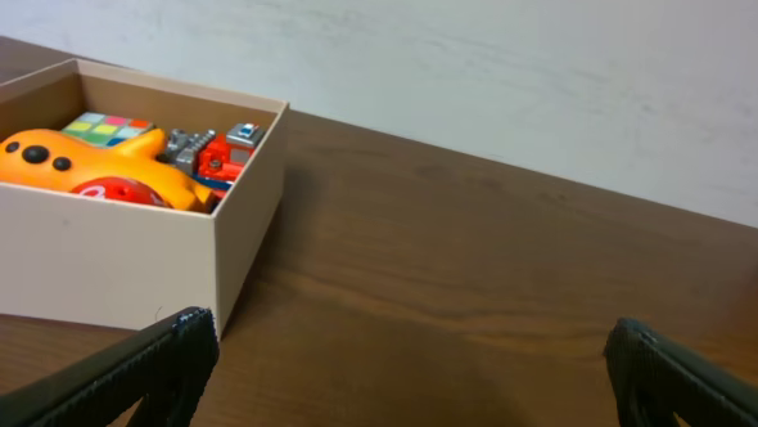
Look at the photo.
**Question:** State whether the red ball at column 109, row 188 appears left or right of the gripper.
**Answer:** left

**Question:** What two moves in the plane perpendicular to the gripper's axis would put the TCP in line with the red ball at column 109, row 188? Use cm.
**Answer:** left by 18 cm, down by 3 cm

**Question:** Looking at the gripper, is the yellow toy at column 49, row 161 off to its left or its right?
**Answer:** left

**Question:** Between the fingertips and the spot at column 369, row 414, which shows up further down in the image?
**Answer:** the spot at column 369, row 414

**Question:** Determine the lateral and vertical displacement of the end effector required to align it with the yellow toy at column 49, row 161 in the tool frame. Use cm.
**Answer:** left by 23 cm, down by 2 cm

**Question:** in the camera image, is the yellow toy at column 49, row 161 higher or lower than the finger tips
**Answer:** higher

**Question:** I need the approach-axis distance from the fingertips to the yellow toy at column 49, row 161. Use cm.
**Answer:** 18 cm

